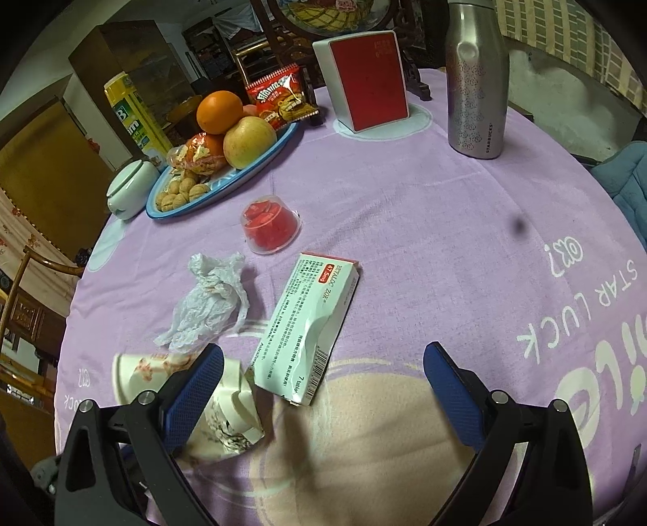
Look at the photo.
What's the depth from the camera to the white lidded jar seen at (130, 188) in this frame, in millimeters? 361
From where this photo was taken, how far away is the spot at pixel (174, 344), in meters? 0.191
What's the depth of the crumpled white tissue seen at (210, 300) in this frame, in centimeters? 18.6
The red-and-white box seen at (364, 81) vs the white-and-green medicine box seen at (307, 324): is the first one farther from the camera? Yes.
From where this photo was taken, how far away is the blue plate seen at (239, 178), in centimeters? 28.5
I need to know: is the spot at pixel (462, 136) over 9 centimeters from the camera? Yes.
